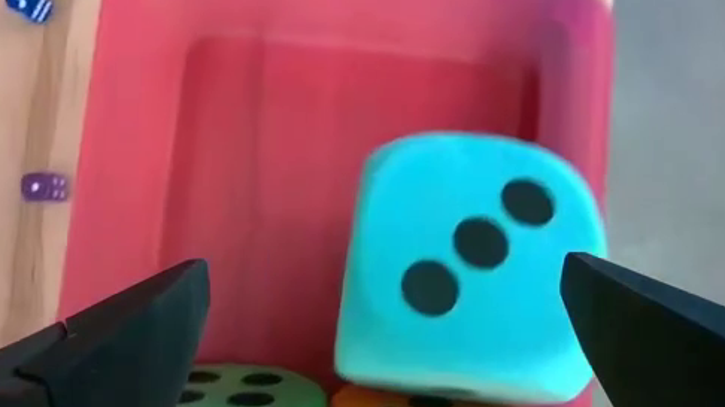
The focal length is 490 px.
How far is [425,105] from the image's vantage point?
0.242 meters

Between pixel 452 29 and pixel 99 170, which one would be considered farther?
pixel 452 29

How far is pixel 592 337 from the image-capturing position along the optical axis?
0.098 meters

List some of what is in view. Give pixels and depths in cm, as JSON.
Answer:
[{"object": "teal die", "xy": [464, 286], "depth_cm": 15.1}]

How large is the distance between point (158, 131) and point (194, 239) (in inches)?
2.10

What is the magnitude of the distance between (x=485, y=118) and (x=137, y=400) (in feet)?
0.676

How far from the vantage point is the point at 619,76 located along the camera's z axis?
113.1 centimetres

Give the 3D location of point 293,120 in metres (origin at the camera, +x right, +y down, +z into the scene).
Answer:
(-0.034, -0.041, 0.236)

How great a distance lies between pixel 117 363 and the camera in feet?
0.234

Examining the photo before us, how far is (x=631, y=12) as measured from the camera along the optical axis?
114.8cm

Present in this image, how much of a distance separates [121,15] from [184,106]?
0.059 meters

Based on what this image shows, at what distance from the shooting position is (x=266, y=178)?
233 mm

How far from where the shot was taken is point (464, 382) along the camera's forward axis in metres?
0.151

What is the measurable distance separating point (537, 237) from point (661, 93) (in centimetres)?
120.2

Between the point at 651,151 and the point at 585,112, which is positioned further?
the point at 651,151

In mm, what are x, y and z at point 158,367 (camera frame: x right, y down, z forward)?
(-36, 29, 84)

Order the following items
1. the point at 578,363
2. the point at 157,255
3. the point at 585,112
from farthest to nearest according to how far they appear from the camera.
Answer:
the point at 157,255, the point at 585,112, the point at 578,363

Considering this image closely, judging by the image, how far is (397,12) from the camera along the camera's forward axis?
207 millimetres
